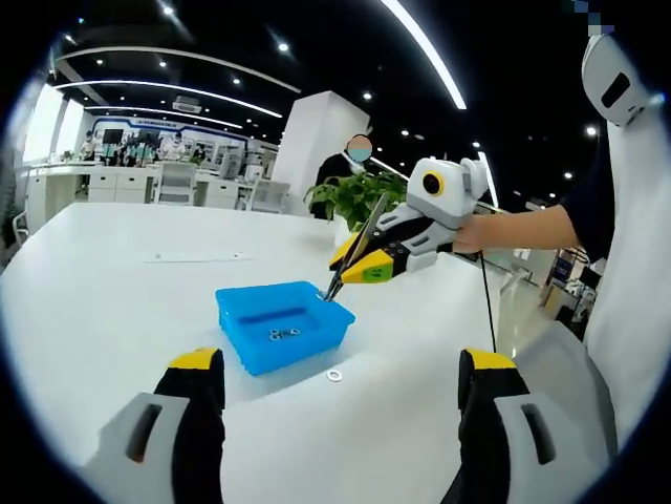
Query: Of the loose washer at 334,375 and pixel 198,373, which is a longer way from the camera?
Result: the loose washer at 334,375
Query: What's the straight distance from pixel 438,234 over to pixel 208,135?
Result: 627.3 centimeters
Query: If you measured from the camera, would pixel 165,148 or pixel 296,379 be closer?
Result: pixel 296,379
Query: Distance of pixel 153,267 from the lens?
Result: 32.0 centimeters
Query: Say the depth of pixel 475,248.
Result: 26.2 centimeters
